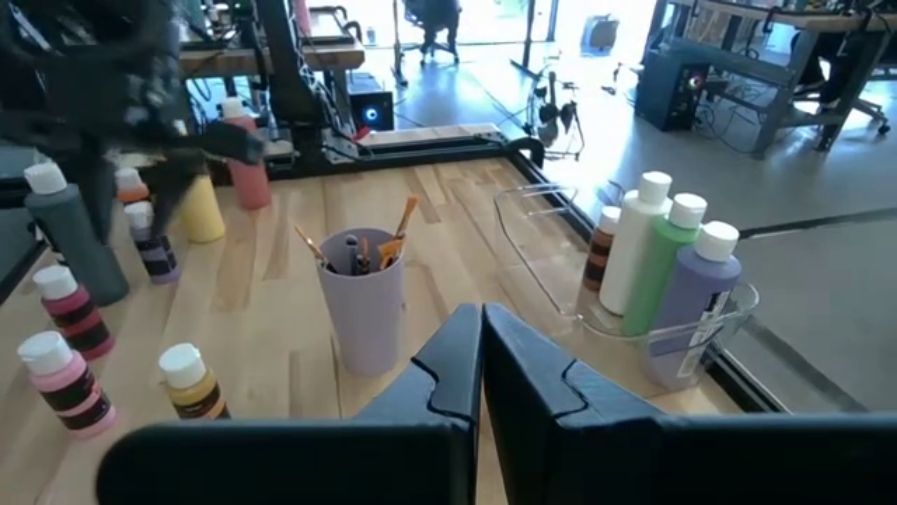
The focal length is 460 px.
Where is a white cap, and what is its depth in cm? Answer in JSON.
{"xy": [45, 352], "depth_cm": 33.7}
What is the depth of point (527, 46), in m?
4.49
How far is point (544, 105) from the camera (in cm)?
252.5
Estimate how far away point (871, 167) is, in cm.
276.4
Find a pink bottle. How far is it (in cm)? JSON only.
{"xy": [63, 379], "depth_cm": 35.1}
